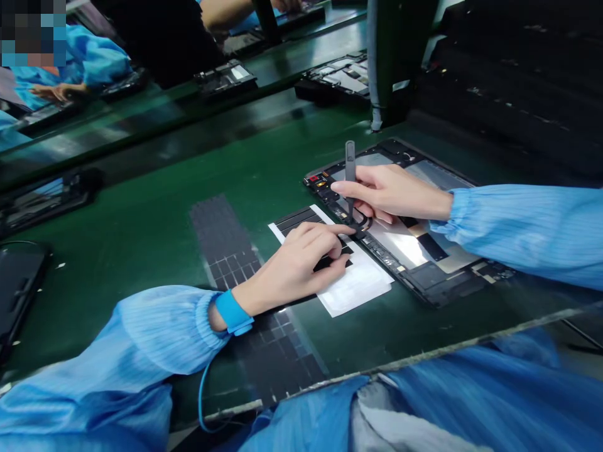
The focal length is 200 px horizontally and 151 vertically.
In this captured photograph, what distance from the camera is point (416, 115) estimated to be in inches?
11.08

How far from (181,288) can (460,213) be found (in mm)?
286

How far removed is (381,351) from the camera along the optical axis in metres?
0.17

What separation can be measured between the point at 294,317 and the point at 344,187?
0.18m

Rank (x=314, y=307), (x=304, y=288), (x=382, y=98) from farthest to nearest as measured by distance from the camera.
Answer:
(x=382, y=98) → (x=314, y=307) → (x=304, y=288)

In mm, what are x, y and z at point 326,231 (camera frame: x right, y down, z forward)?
(23, 6, 178)

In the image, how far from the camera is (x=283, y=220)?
25.2cm

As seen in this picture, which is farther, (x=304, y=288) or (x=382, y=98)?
(x=382, y=98)

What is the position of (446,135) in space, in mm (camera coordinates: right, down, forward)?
(194, -161, 256)

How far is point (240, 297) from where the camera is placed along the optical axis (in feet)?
0.62

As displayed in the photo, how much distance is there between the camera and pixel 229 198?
31.9cm

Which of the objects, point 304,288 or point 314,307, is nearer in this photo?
point 304,288

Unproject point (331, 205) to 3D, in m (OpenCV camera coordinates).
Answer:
(0.038, -0.034, 0.246)

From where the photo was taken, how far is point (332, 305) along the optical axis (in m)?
0.19

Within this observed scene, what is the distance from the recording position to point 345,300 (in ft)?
0.63

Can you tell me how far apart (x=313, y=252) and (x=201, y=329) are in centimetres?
12.8

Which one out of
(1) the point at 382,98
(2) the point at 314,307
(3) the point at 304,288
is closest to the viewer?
(3) the point at 304,288

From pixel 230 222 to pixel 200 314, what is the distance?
0.16 meters

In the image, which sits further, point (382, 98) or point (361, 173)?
point (382, 98)

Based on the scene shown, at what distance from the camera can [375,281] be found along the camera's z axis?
19.6cm

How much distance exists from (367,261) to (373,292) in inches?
1.60

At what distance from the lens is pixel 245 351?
196 mm

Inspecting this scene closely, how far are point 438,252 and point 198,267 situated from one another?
28.1 cm
